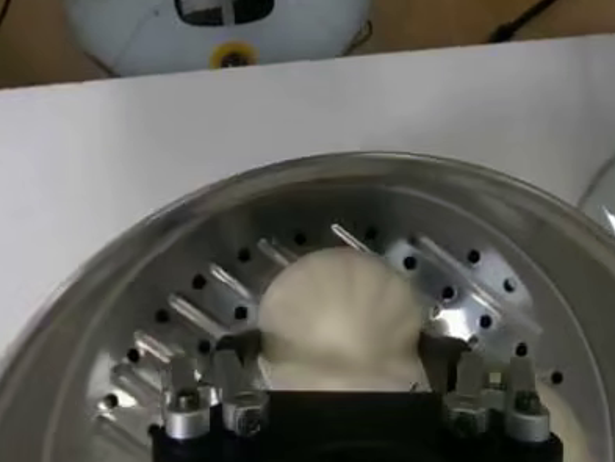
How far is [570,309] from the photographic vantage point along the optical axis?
0.262m

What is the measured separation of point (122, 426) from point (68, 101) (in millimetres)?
246

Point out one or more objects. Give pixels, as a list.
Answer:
- baozi (337, 318)

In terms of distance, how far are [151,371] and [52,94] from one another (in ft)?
0.785

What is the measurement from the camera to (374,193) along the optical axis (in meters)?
0.251

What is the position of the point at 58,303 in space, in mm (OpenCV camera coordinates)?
(-84, 24, 174)

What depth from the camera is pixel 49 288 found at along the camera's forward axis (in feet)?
1.236

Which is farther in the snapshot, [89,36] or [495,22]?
[495,22]

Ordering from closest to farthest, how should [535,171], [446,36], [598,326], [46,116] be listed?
[598,326]
[46,116]
[535,171]
[446,36]

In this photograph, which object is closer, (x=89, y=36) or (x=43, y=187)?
(x=43, y=187)

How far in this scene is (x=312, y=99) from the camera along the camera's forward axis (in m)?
0.399

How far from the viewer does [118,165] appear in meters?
0.381

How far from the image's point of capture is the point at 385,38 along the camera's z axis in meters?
1.139

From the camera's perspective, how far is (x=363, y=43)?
1131 millimetres

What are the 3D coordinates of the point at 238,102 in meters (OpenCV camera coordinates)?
(-0.053, -0.098, 0.392)

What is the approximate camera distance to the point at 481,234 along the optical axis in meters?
0.258

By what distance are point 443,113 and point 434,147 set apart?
0.095 ft

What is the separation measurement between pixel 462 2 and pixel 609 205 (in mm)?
899
